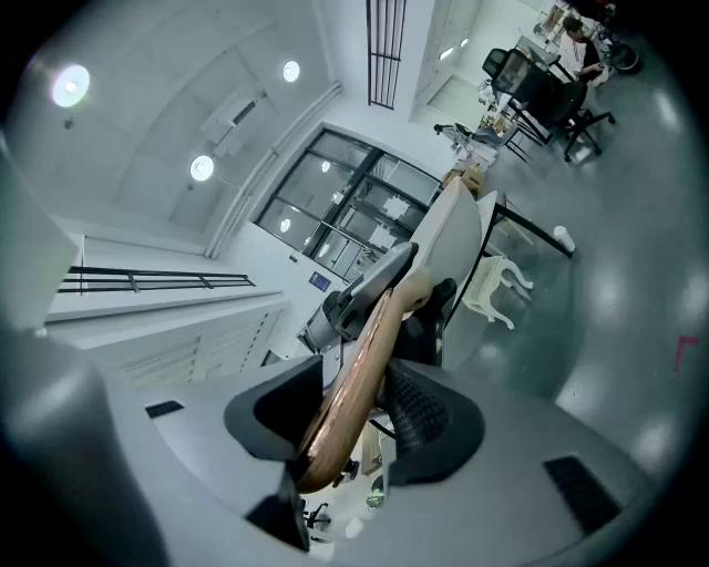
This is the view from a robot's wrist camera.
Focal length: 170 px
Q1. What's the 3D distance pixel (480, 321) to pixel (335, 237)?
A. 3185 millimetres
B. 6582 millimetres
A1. A.

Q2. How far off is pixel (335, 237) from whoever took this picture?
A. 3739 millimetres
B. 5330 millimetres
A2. A.

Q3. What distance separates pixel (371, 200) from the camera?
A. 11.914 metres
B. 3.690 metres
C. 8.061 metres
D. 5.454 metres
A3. B.

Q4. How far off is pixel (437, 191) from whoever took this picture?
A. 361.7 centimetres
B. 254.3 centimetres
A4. A.

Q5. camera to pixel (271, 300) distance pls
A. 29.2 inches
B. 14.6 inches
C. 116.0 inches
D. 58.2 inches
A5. C.

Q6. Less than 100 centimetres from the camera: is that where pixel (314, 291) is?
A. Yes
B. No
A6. B.

